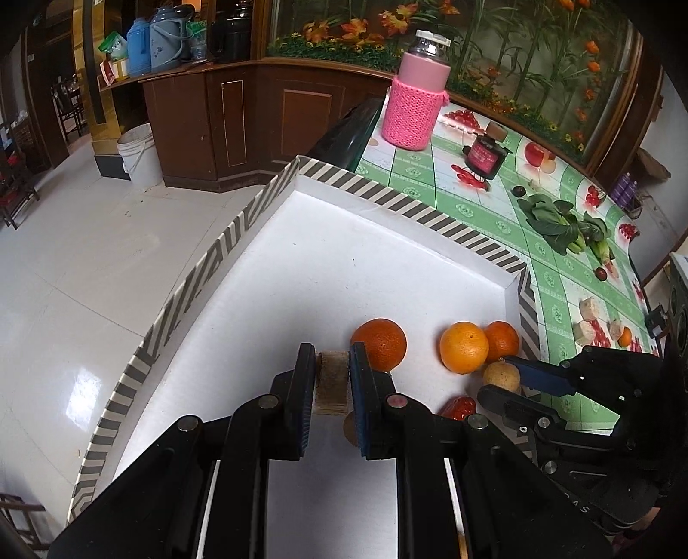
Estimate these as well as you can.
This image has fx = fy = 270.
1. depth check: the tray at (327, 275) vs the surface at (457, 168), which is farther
the surface at (457, 168)
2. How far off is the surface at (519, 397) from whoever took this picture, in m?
~0.109 metres
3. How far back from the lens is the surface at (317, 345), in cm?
~15.3 centimetres
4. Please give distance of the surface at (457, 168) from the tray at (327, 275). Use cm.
~30.6 centimetres
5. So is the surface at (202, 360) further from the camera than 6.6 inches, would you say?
no
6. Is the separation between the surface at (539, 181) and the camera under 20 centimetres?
no
